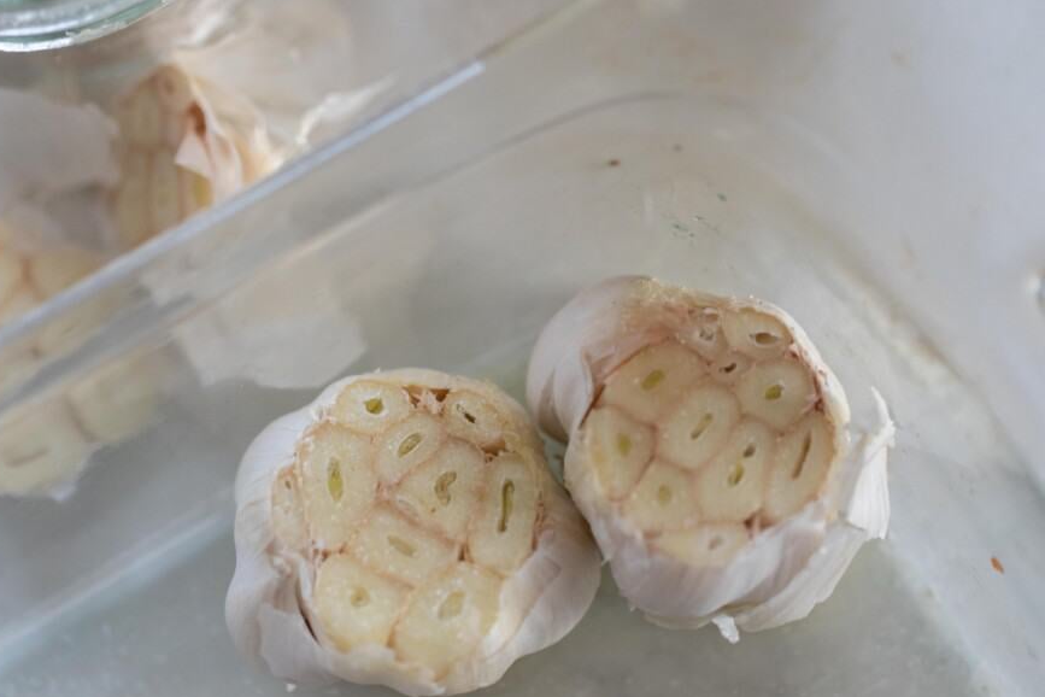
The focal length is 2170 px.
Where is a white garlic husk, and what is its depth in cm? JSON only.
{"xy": [430, 537], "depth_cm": 32.8}
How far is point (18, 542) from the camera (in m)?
0.372
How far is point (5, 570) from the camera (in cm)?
37.2
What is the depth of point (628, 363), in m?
0.330
